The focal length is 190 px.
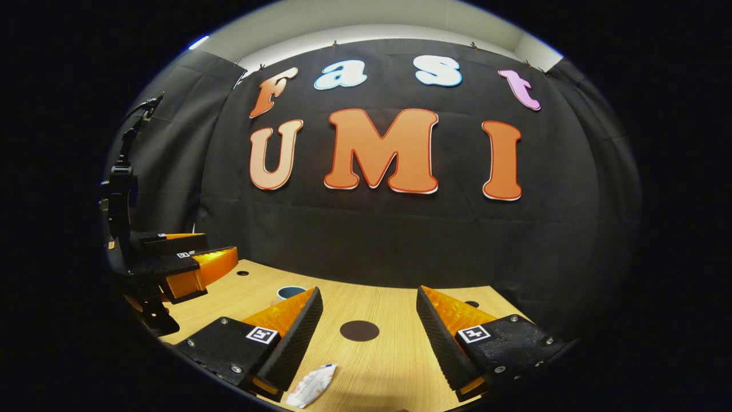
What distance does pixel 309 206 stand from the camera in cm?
59.9

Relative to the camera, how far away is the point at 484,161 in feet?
1.491

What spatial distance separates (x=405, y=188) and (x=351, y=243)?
0.256 meters

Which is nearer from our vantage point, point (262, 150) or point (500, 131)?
point (500, 131)

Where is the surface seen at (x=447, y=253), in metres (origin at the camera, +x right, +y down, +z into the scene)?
(0.242, 0.146, 0.513)

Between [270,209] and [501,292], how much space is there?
0.945 m

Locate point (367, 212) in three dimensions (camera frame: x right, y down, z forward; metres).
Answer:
(-0.003, 0.004, 0.555)

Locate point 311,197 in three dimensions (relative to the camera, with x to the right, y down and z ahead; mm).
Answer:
(-190, -54, 594)

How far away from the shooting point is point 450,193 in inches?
19.37

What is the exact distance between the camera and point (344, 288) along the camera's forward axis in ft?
1.749

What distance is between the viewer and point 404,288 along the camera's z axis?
553mm

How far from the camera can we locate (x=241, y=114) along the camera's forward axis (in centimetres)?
64.7

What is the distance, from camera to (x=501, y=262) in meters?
0.472

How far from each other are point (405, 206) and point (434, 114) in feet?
1.152

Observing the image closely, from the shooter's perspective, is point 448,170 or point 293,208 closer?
point 448,170

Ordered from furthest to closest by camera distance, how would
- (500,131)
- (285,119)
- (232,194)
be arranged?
(232,194) > (285,119) > (500,131)

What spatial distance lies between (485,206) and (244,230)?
944mm

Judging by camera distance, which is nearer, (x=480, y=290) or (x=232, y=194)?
(x=480, y=290)

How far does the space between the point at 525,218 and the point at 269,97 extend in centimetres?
119.3

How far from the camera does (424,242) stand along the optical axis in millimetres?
526

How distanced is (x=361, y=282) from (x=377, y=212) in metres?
0.281

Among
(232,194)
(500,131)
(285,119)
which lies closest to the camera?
(500,131)

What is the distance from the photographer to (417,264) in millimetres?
537
